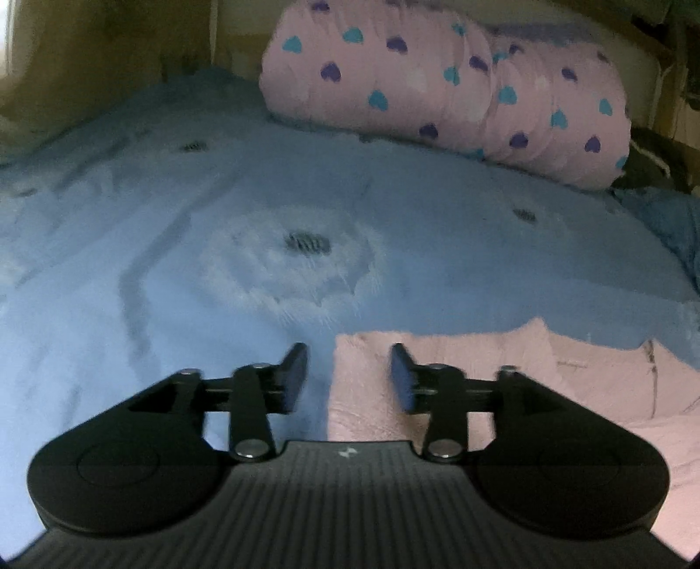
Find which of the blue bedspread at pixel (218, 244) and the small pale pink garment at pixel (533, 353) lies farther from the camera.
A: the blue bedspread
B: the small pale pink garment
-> A
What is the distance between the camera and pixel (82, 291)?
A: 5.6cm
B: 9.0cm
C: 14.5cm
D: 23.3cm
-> D
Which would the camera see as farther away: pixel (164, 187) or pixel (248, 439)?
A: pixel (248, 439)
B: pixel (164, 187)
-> B
